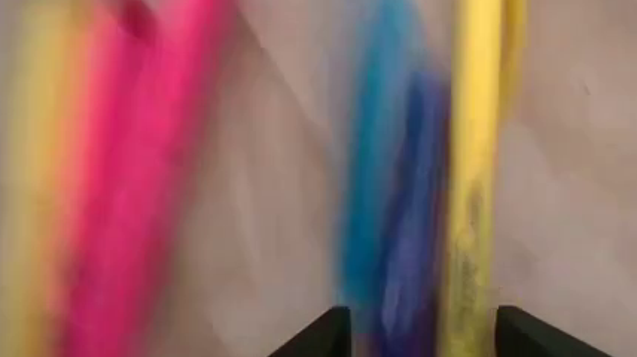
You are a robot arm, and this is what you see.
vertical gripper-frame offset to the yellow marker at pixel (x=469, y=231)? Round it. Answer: Move 2 cm up.
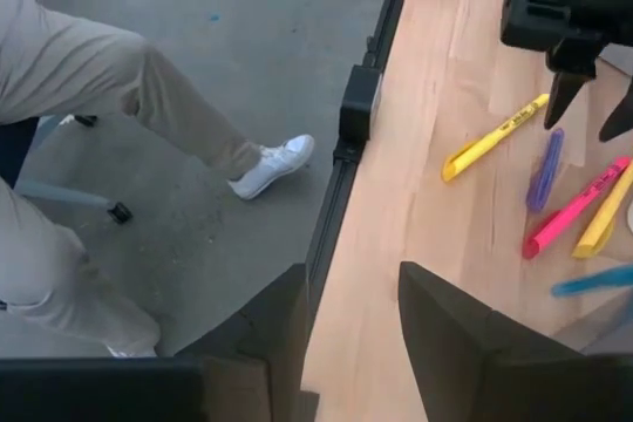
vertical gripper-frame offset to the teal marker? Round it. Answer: Move 10 cm down.
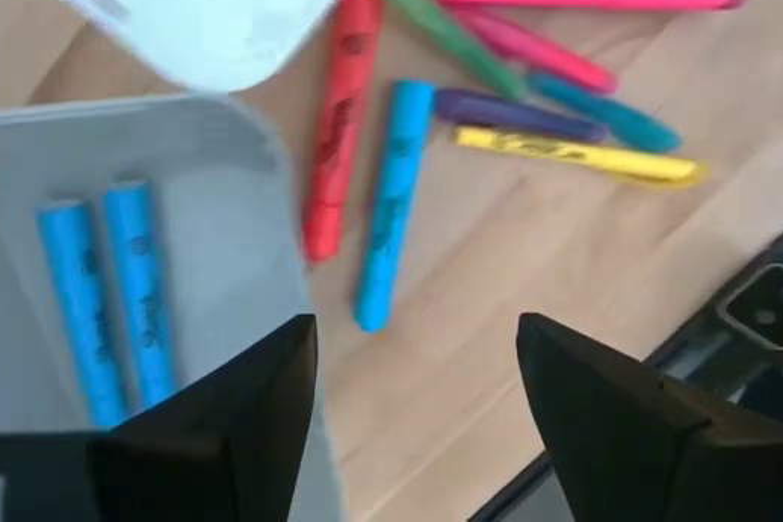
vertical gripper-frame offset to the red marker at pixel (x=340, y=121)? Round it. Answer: Move 4 cm up.
